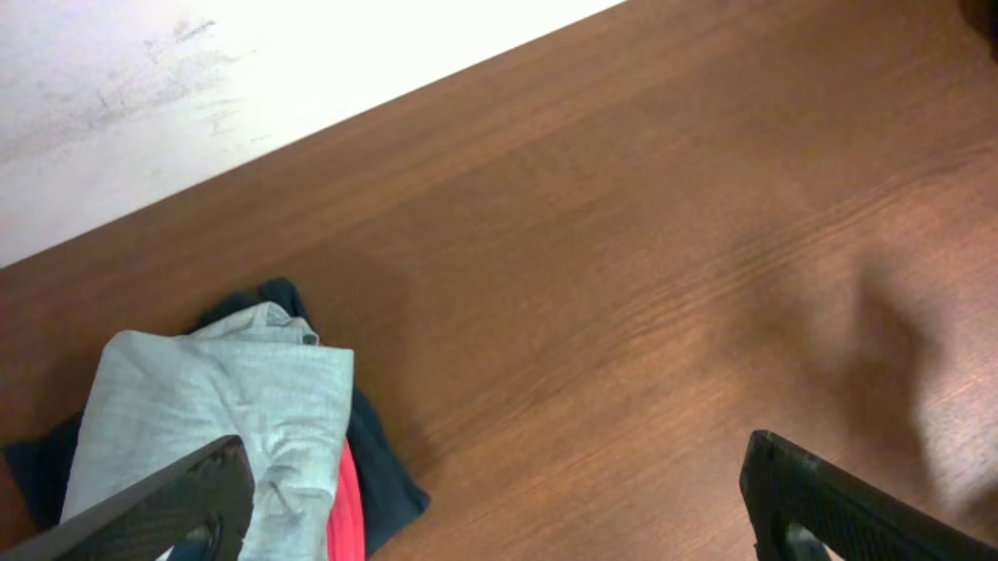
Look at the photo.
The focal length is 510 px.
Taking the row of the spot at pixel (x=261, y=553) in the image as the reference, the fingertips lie above it.
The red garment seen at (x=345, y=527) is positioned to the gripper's left.
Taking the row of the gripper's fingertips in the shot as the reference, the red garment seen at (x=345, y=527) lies below it.
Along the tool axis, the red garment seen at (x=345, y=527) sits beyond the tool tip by 18.8 cm.
